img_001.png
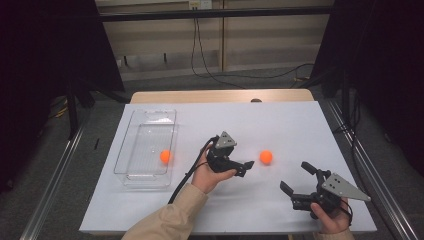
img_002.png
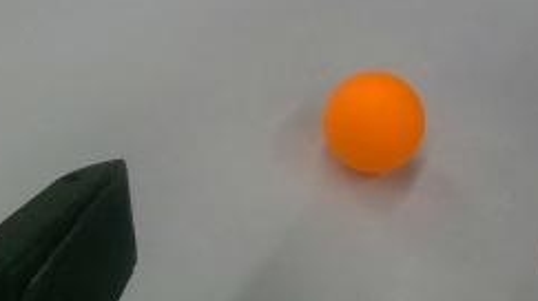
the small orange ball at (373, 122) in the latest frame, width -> Close to 3.8 centimeters.
